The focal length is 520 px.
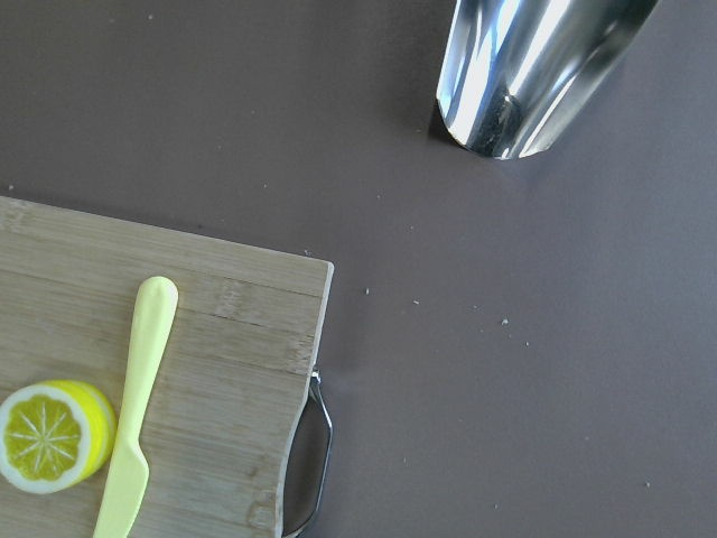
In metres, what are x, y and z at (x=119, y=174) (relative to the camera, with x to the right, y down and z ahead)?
(-0.146, -0.057, 0.315)

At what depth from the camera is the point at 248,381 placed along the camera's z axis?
293mm

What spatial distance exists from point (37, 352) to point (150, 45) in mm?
194

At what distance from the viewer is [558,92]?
282 mm

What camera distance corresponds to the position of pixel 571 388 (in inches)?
11.81

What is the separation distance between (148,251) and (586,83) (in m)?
0.26

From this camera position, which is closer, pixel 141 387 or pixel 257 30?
pixel 141 387

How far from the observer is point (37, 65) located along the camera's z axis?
1.045 ft

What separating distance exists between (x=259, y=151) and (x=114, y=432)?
0.18 metres

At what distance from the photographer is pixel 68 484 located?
27.9 cm

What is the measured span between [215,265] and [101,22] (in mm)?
168

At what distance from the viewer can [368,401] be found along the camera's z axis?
30.7cm

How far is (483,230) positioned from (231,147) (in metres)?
0.16

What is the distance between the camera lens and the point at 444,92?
284 mm

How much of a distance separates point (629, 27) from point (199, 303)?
27.5cm

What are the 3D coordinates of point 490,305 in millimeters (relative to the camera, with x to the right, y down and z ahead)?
(76, 22, 303)

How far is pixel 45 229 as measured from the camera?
0.30 m

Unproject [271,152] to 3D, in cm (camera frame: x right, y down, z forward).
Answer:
(-5.3, -6.8, 31.0)

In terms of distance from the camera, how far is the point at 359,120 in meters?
0.31
